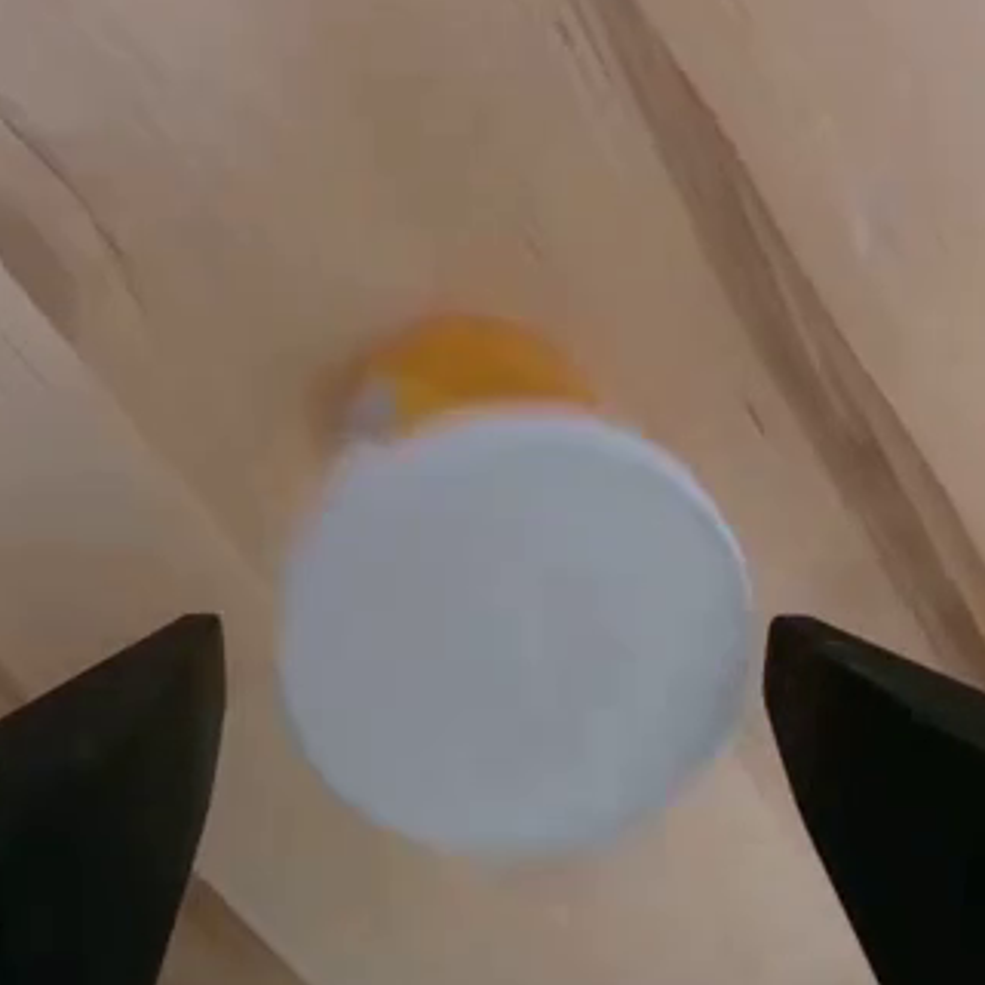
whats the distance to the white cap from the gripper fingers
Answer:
1.9 cm.
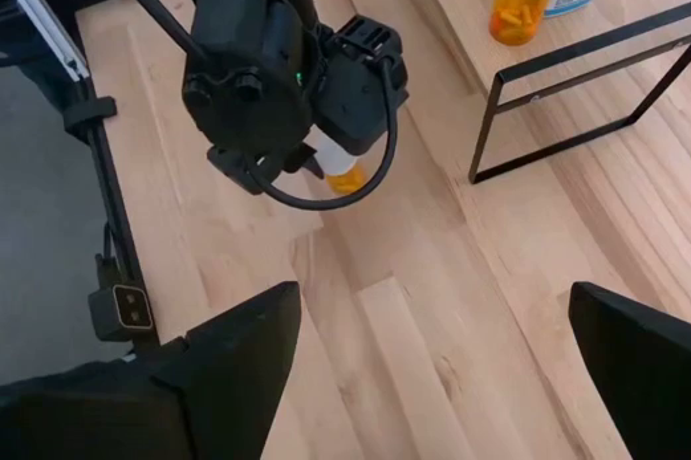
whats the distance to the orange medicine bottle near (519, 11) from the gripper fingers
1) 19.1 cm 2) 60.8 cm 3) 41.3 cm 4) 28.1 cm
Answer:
4
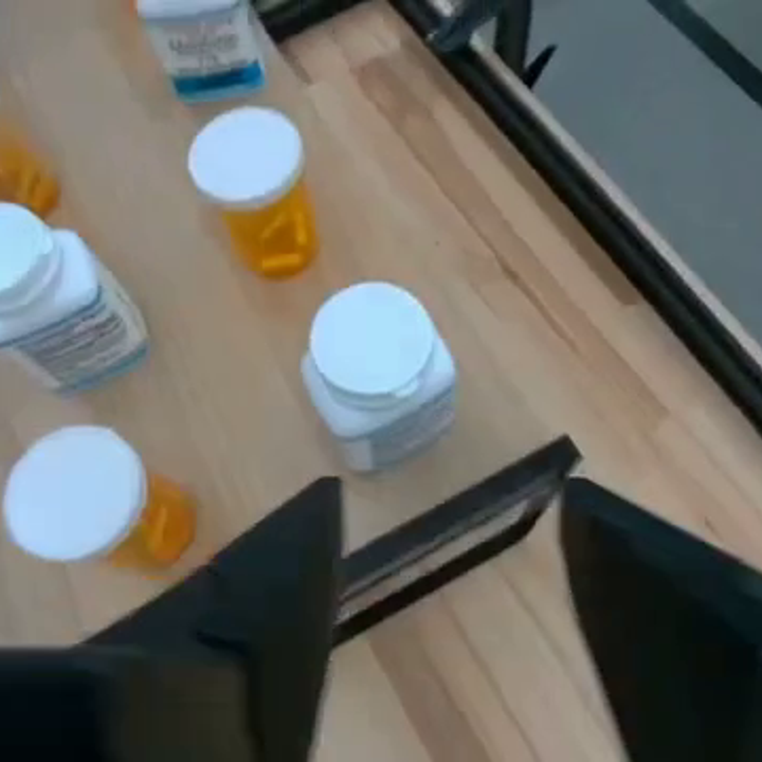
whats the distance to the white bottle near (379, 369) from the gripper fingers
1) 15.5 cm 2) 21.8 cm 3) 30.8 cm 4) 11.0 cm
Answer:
4
